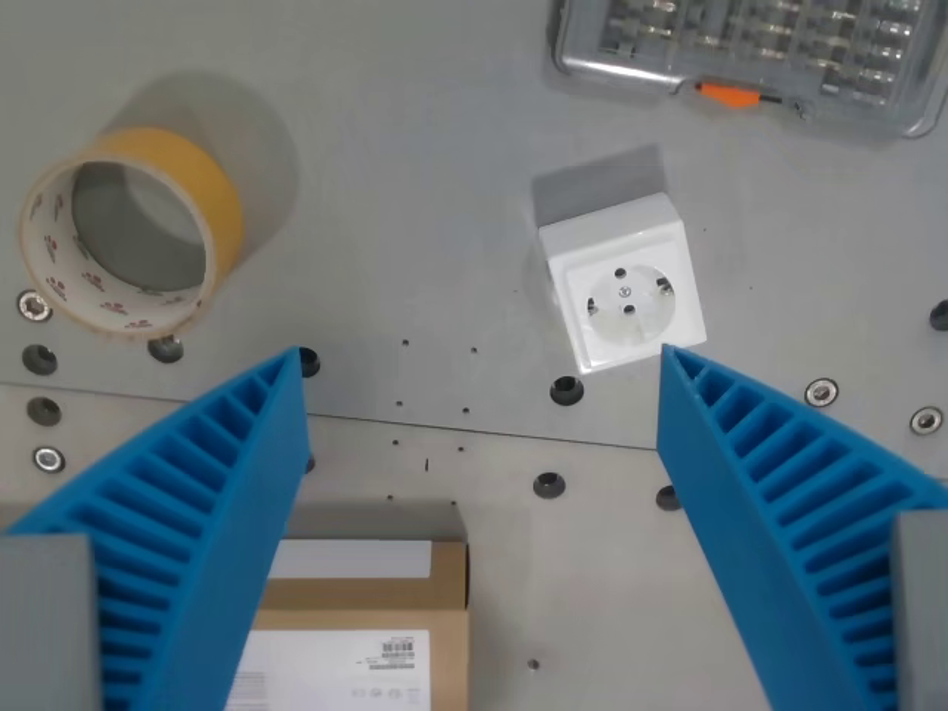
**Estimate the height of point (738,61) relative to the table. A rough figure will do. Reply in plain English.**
It's 0.02m up.

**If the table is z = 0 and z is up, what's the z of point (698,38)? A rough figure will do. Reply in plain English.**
Its height is 0.02m.

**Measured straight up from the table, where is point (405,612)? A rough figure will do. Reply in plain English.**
Its height is 0.06m.

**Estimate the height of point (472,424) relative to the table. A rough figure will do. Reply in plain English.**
It's 0.00m up.

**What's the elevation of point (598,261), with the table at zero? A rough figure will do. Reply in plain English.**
Its height is 0.05m.

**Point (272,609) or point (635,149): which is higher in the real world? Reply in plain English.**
Point (272,609) is higher.

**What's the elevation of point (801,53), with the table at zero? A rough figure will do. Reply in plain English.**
Its height is 0.02m.

